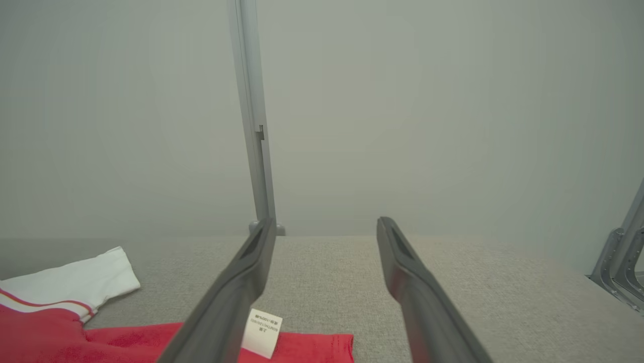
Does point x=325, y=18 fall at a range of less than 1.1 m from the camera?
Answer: Yes.
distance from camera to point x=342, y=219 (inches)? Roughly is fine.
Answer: Point x=342, y=219 sits about 26 in away.
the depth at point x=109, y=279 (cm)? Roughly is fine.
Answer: Approximately 27 cm.
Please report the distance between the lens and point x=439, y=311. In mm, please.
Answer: Maybe 65 mm.
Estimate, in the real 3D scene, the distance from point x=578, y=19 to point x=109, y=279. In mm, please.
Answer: They're about 910 mm apart.
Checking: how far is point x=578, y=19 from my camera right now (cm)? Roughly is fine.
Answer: Close to 47 cm.
